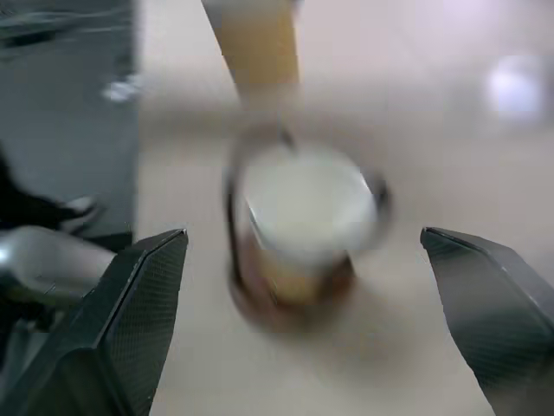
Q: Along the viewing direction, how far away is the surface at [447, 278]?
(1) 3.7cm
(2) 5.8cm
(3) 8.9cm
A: 3
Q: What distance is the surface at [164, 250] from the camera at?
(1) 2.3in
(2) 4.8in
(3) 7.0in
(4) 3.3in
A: 4
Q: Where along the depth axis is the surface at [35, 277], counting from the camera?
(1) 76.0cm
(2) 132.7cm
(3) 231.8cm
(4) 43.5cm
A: 4
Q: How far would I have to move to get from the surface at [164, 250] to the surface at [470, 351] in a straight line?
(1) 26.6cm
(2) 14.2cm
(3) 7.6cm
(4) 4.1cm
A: 3
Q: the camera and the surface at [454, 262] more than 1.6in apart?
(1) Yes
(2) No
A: 1
